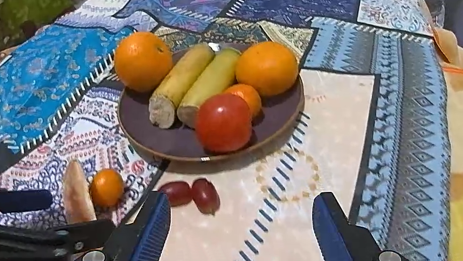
Query: Measure the glossy round red tomato near 224,115 to the dark brown round plate near 177,143, straight line. I need it in centimetres.
Result: Estimated: 6 centimeters.
Query: will need to grip the glossy round red tomato near 224,115, how wide is it
I need it in centimetres.
Result: Best guess: 4 centimeters.
